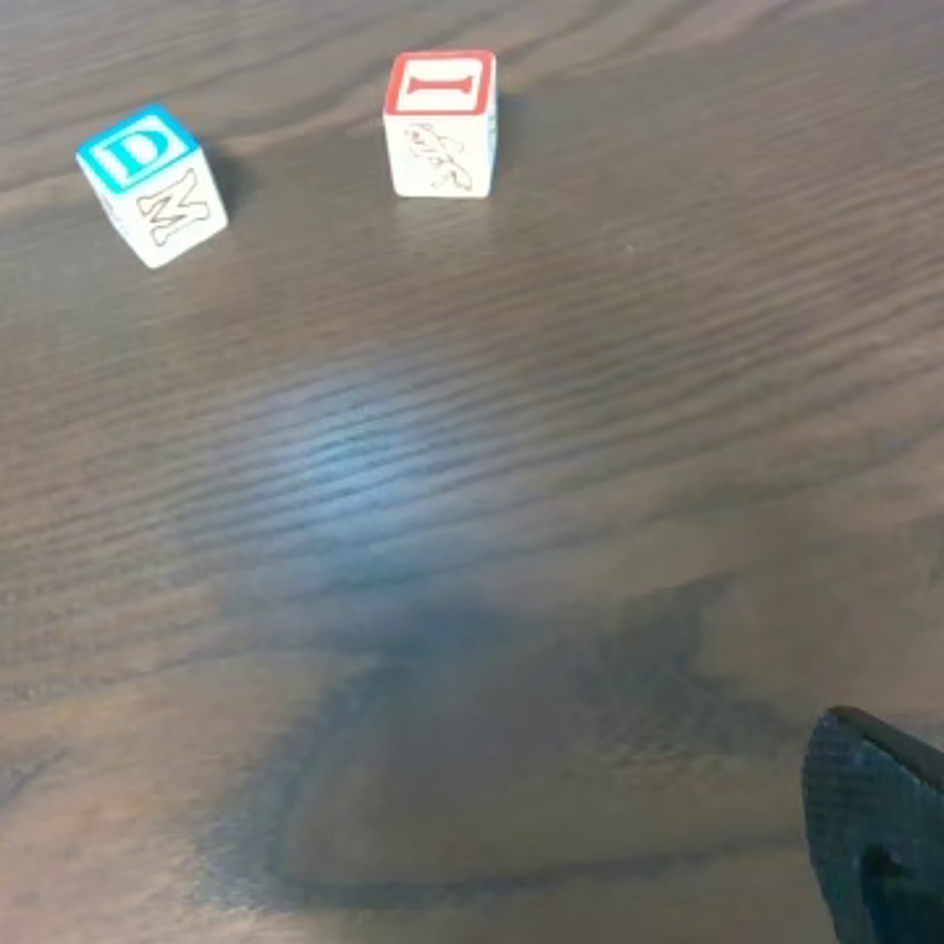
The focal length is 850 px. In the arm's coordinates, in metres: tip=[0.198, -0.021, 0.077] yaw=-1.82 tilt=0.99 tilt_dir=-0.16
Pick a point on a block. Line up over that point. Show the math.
Block: pixel (140, 158)
Going straight down, the gripper lands at: (442, 874)
Gap right in the picture: about -0.079 m
Gap up in the picture: about 0.185 m
Picture right, in the arm's axes = (cos(yaw), sin(yaw)) = (cos(-1.82), sin(-1.82)) = (-0.247, -0.969)
Picture up, in the arm's axes = (-sin(yaw), cos(yaw)) = (0.969, -0.247)
Move = gap right * picture right + gap up * picture up = -0.079 * (-0.247, -0.969) + 0.185 * (0.969, -0.247) = (0.199, 0.031) m
New position = tip + move = (0.198, -0.021) + (0.199, 0.031) = (0.397, 0.010) m
Length of the move = sqrt(0.199^2 + 0.031^2) = 0.201 m
Already lined up (within 0.02 m)? 0.201 >= 0.02, so no
